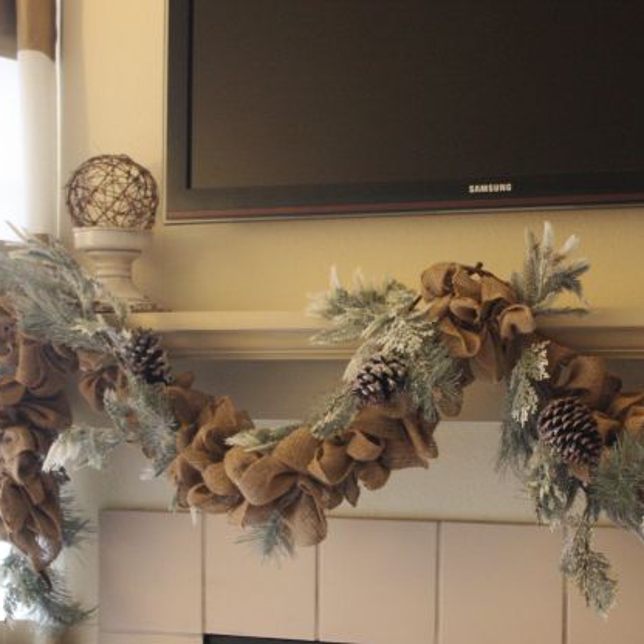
Query: What is the distance between the mantel shelf at x=565, y=330 and the rattan decorative sphere at x=113, y=194, measured point to point?
Result: Roughly 0.77 m in a straight line.
Query: What is the distance between the burlap garland at x=493, y=349 and point x=208, y=327, measured point to point?
Result: Roughly 0.48 m in a straight line.
Query: What is the distance between point x=208, y=626 and point x=174, y=89, measured point to point?
Result: Roughly 0.85 m in a straight line.
Query: What's the z-distance of the burlap garland at x=493, y=349 from the camera?
Result: The camera is 2.53 m from the burlap garland at x=493, y=349.
Query: Could you estimate how far the rattan decorative sphere at x=113, y=194 is from the camera?
Result: 2.89 m or so.
Query: What's the distance from my viewpoint to the mantel shelf at x=565, y=330?
Result: Close to 2.60 m.
Query: does point x=174, y=89 exceed 7 m in distance from the camera
(Y/N)
Result: N
Query: How far is point x=208, y=626 from me, looking through this camera?
Result: 2.99 m or so.
